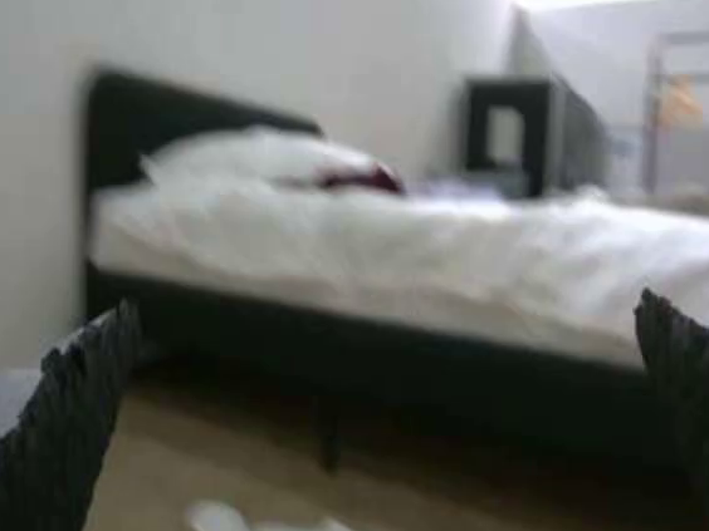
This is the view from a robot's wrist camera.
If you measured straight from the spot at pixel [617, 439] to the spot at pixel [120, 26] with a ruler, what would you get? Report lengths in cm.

Roughly 179.4 cm in a straight line.

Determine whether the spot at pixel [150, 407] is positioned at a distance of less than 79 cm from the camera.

No.

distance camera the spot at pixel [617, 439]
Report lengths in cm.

Roughly 123.1 cm.

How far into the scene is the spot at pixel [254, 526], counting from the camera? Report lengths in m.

1.289 m, roughly.

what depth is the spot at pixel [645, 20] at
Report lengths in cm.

548.8 cm, roughly.

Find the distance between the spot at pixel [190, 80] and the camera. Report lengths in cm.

Its depth is about 237.1 cm.

